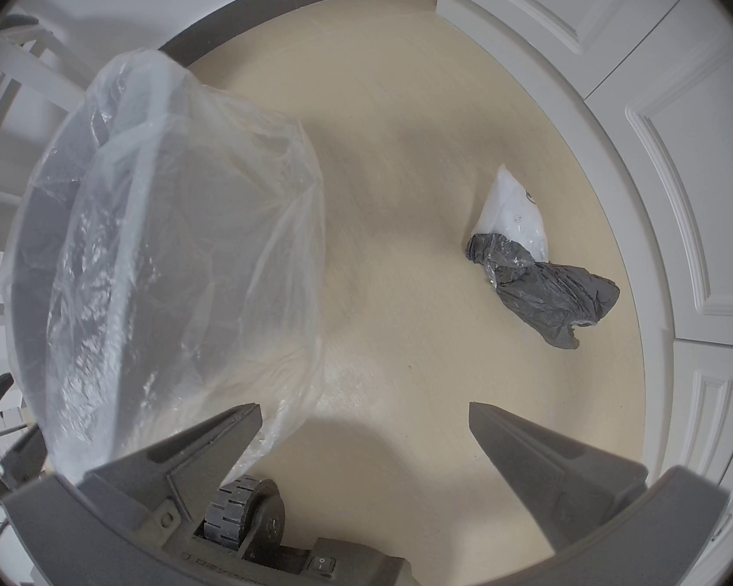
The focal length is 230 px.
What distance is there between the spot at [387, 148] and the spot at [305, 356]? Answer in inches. 12.0 in.
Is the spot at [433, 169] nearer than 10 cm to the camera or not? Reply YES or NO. NO.
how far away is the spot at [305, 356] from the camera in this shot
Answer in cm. 27.7 cm.
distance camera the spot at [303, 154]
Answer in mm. 285 mm.
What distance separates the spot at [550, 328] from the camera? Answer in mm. 194 mm.
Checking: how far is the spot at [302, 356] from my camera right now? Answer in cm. 27.7 cm.
